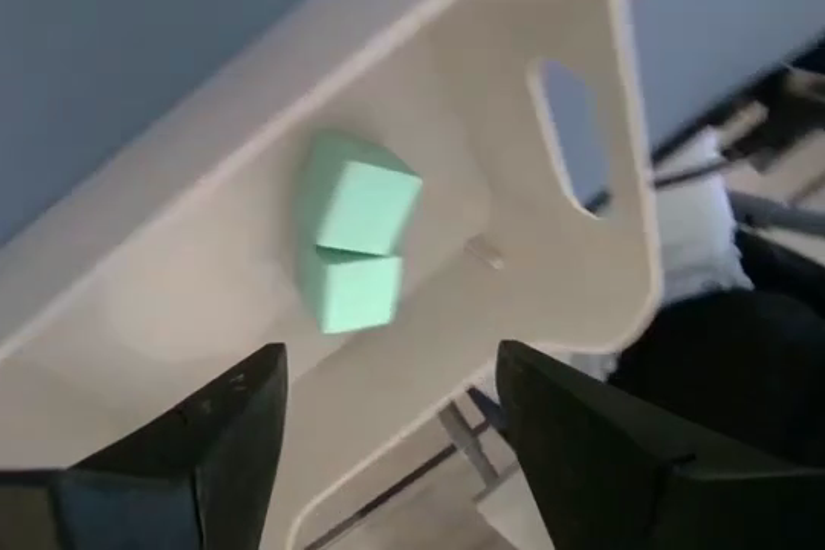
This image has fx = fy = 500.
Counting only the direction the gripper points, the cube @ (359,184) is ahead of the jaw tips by 7 cm.
